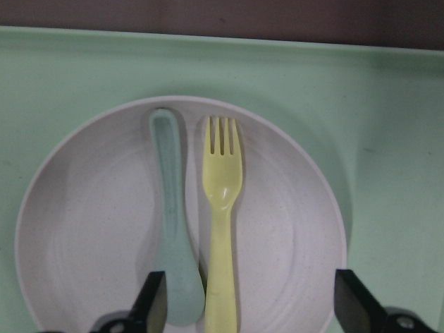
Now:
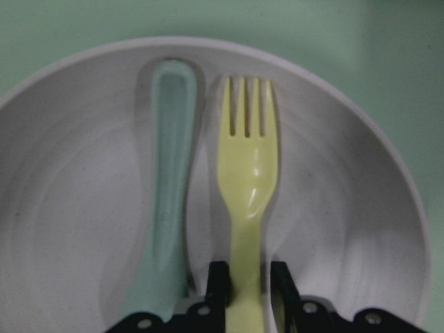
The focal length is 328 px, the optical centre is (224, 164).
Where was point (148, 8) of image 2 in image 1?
[156, 74]
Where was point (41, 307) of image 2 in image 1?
[82, 278]
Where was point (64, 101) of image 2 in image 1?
[104, 135]
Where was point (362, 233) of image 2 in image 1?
[305, 219]
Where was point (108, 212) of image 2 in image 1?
[130, 208]
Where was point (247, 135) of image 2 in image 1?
[222, 153]
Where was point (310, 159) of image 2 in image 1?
[265, 169]
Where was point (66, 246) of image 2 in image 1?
[101, 233]
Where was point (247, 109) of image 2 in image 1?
[221, 137]
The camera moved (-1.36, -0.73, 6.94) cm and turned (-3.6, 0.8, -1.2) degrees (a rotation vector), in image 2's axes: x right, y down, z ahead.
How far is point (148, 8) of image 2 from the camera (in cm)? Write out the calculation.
In image 1: (156, 74)
Lens distortion: small
With the camera's turn undone = (156, 74) rotated by (3.6, -0.8, 1.2) degrees = (152, 50)
Shift in y = 50 − 8 = 42 px
Pixels from centre = 50 − 164 = -114 px
Depth = (focal length × move down − pixels from centre × move ahead) ÷ shift = (328 × (-0.73) − (-114) × 6.94) ÷ 42 = (-239.44 − (-791.16)) ÷ 42 = 551.72 ÷ 42 = 13.1 cm
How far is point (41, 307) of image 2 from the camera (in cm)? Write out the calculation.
In image 1: (82, 278)
Lens distortion: small
With the camera's turn undone = (82, 278) rotated by (3.6, -0.8, 1.2) degrees = (77, 253)
Shift in y = 253 − 307 = -54 px
Pixels from centre = 253 − 164 = 89 px
Depth = (focal length × move down − pixels from centre × move ahead) ÷ shift = (328 × (-0.73) − 89 × 6.94) ÷ (-54) = (-239.44 − 617.66) ÷ (-54) = -857.1 ÷ (-54) = 15.9 cm
